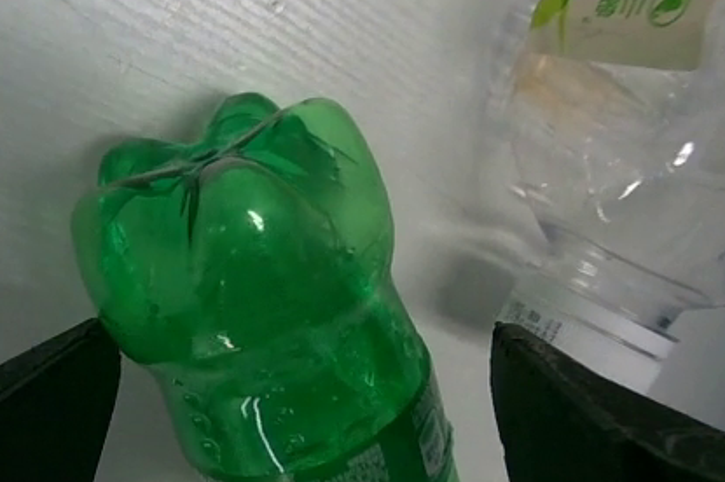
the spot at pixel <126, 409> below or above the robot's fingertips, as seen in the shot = below
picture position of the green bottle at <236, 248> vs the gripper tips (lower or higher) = higher
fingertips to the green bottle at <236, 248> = 4.1 centimetres
